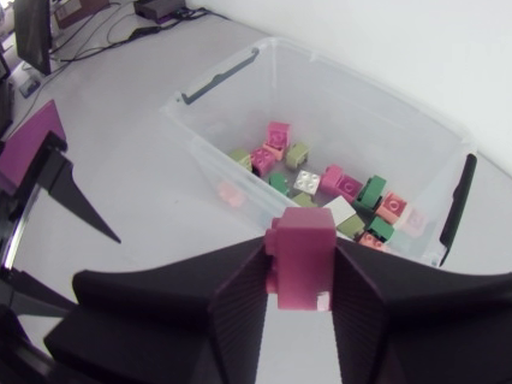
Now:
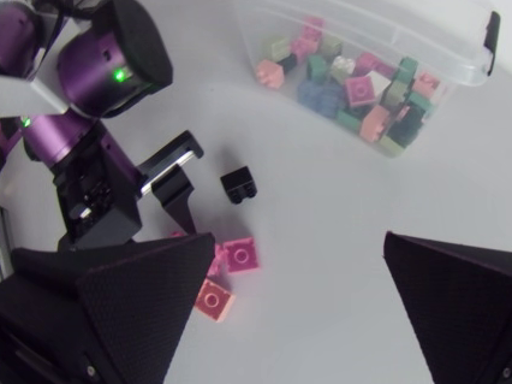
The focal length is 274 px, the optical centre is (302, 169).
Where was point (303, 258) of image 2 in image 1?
[260, 377]
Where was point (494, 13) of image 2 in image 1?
[470, 158]
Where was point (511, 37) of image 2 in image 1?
[494, 121]
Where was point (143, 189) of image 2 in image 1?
hidden
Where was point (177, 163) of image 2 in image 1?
hidden
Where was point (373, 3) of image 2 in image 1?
[340, 116]
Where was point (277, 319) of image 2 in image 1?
out of view
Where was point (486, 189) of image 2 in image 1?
hidden
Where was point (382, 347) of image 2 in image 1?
out of view
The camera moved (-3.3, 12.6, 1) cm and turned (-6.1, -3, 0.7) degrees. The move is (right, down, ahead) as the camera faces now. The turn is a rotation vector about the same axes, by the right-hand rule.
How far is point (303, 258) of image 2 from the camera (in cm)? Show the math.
Same point in image 1: (260, 377)
Lens distortion: too large to triangulate
Depth by eye ≈ 26.6 cm
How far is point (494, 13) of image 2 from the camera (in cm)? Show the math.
Same point in image 1: (470, 158)
Lens distortion: too large to triangulate
Depth by eye ≈ 19.7 cm
